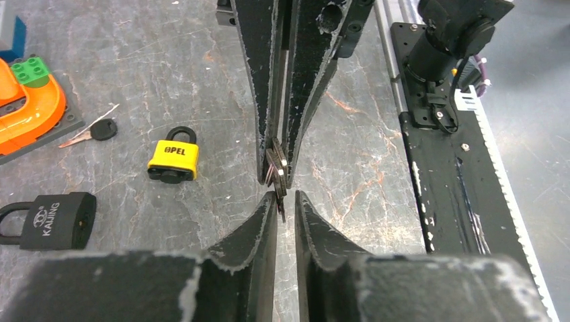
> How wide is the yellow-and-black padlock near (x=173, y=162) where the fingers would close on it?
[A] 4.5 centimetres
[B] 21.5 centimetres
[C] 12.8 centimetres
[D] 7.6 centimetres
[A] 4.5 centimetres
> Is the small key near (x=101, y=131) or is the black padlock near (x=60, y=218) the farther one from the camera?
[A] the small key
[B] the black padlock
[A] the small key
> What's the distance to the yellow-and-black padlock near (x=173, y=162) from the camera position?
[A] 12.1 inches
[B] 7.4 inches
[A] 12.1 inches
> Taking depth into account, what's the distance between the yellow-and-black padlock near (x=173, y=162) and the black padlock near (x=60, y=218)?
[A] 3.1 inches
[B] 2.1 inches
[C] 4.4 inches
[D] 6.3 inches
[C] 4.4 inches
